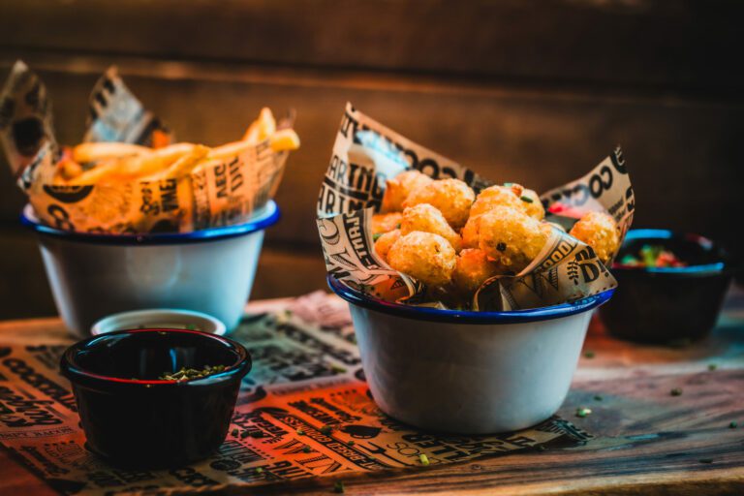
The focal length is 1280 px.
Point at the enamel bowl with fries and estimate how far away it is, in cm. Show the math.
Pixel: (159, 225)
Edges: (45, 260), (275, 188)
Span in the image = √((275 - 45)² + (260 - 188)²) = 241 px
True span ≈ 11.4 cm
Distance from the camera = focal length × true span / span in the image = 1280 × 11.4 / 241 = 60.5 cm
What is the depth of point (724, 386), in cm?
58.5
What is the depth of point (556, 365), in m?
0.514
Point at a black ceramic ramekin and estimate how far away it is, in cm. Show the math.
Pixel: (151, 401)
Edges: (76, 395), (236, 393)
Span in the image = √((236 - 76)² + (395 - 393)²) = 160 px
True span ≈ 6.0 cm
Distance from the camera = focal length × true span / span in the image = 1280 × 6.0 / 160 = 48.0 cm
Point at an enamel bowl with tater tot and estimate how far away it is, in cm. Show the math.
Pixel: (448, 322)
Edges: (462, 182), (471, 432)
Span in the image = √((471 - 462)² + (432 - 182)²) = 250 px
True span ≈ 9.9 cm
Distance from the camera = focal length × true span / span in the image = 1280 × 9.9 / 250 = 50.7 cm
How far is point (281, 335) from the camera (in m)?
0.643
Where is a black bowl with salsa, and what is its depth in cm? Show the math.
Pixel: (667, 287)
Edges: (604, 325), (726, 252)
Span in the image = √((726 - 604)² + (325 - 252)²) = 142 px
True span ≈ 7.0 cm
Distance from the camera = focal length × true span / span in the image = 1280 × 7.0 / 142 = 63.1 cm
